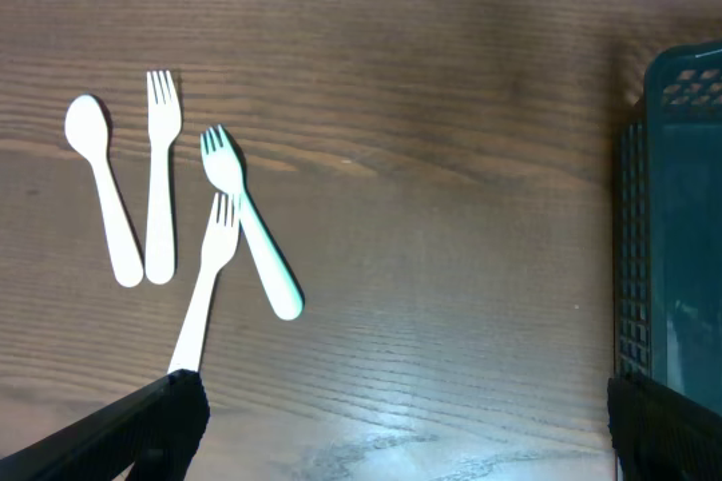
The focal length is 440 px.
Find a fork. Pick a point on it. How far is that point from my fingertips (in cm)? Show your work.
Where the fingertips would meet: at (396, 395), depth ~ 9.5 cm
Fork: at (165, 111), depth ~ 34.1 cm
Forward = object depth - fingertip depth = 34.1 - 9.5 = 24.6 cm
Right of the fingertips ~ -18.6 cm
Down from the fingertips ~ -13.7 cm
Straight-line distance = sqrt(forward**2 + right**2 + down**2) = sqrt(24.6**2 + (-18.6)**2 + (-13.7)**2) = 33.7 cm
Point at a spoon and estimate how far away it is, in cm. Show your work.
Location: (84, 115)
Edges: (76, 99), (137, 282)
Apparent span = sqrt((137 - 76)**2 + (282 - 99)**2) = 193 px
Physical span ~ 15.9 cm
Distance = focal length * physical span / apparent span = 440 * 15.9 / 193 = 36.2 cm
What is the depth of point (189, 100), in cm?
34.1
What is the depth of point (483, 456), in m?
0.302
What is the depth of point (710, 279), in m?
0.291
